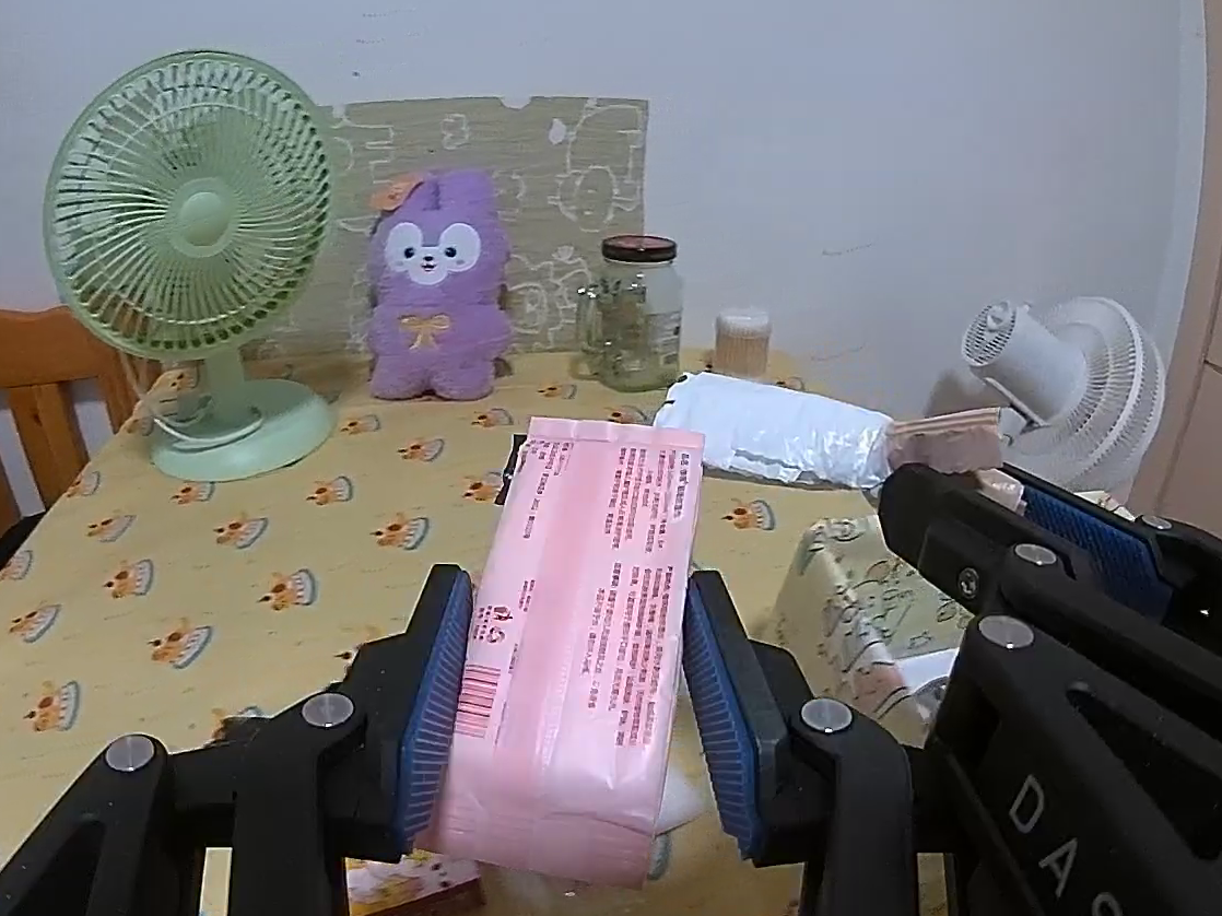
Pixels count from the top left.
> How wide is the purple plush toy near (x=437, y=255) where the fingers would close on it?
About 12.0 cm, judging by the image.
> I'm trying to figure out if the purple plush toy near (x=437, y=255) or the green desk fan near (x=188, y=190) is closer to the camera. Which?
The green desk fan is closer to the camera.
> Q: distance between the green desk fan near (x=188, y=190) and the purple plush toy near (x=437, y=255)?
26.5 cm or so.
